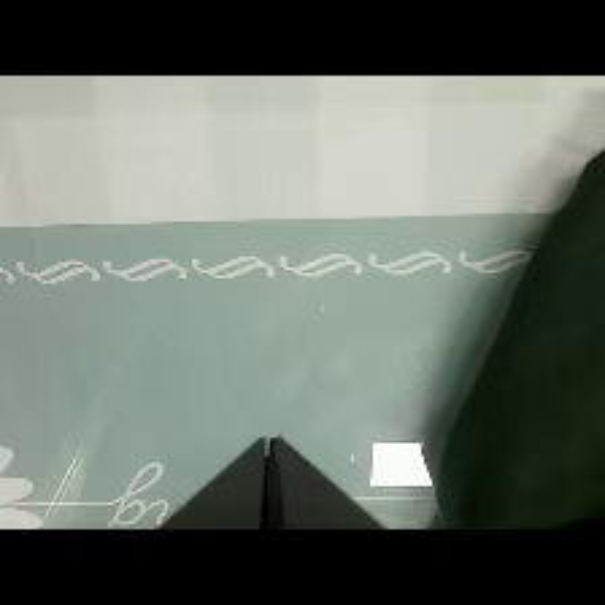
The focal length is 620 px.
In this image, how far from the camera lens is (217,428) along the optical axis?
29.5 centimetres

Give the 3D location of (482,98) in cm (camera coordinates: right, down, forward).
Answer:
(8.2, -8.9, 23.2)

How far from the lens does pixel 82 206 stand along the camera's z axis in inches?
9.92

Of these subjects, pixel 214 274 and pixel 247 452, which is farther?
pixel 214 274

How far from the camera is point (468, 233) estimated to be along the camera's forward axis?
0.836 feet

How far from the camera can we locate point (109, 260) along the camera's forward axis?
0.262 m

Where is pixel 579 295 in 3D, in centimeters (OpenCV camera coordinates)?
(12.1, -1.6, 23.8)

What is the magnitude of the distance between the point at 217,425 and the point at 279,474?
0.133m

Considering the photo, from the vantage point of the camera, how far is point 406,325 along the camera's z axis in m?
0.272

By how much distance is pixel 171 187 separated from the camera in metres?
0.248

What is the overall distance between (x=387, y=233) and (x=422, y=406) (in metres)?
0.086

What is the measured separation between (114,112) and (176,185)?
0.115ft

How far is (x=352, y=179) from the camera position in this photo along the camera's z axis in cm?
24.6

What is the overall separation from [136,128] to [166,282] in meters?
0.063

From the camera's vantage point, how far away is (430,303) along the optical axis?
0.880 feet

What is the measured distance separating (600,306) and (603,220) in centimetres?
3.3

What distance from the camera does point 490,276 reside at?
26.3 centimetres

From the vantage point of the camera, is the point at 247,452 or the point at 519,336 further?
the point at 519,336

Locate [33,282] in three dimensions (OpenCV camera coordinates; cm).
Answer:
(-9.8, -2.3, 26.6)

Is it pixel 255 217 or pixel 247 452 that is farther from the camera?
pixel 255 217

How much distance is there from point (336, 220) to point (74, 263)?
111mm
